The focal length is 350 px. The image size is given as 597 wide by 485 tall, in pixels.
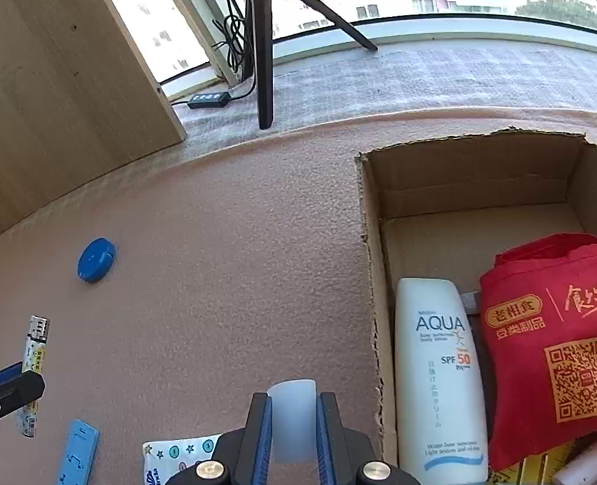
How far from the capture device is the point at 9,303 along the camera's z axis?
381 mm

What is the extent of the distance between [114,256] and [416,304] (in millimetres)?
296

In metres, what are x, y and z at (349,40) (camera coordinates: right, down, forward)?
(0.068, -0.276, 0.411)

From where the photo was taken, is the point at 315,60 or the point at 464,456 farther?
the point at 315,60

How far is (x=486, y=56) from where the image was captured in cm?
34.7

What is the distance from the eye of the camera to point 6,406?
0.133 meters

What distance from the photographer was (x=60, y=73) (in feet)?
1.056

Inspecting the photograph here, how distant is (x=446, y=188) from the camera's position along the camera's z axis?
21.6 cm

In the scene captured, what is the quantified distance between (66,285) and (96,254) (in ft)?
0.226

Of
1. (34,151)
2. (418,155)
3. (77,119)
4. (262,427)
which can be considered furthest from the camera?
(34,151)

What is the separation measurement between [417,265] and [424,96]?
8.15 inches

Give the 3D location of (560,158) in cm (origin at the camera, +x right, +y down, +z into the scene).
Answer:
(17.3, -6.7, 18.2)

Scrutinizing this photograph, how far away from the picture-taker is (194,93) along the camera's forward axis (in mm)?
476

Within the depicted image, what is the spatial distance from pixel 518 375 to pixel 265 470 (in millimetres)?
122

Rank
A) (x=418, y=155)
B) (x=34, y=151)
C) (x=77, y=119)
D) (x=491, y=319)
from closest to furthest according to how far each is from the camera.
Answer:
(x=491, y=319) < (x=418, y=155) < (x=77, y=119) < (x=34, y=151)

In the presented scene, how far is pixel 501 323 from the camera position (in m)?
0.151

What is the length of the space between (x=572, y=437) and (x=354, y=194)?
0.723ft

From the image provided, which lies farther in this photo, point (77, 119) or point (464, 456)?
point (77, 119)

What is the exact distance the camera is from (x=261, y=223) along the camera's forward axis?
28.2cm

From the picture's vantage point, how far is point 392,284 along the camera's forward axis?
8.32 inches

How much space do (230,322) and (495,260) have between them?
181mm

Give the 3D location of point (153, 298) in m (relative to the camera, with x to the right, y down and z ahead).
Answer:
(-0.124, 0.044, 0.277)

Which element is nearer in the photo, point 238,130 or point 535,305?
point 535,305
